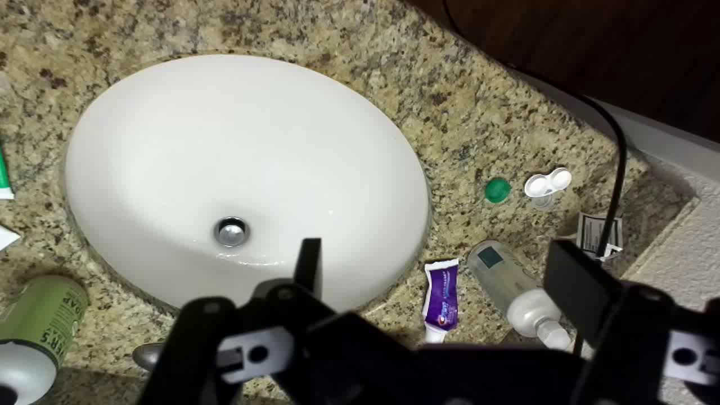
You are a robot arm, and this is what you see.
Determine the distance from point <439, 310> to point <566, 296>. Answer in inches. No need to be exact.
I'd say 18 inches.
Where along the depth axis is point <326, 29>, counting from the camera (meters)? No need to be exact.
Estimated at 0.38 meters.
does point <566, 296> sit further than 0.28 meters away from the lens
No.
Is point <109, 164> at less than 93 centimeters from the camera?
Yes.
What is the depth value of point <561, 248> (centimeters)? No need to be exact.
Roughly 15 centimeters.
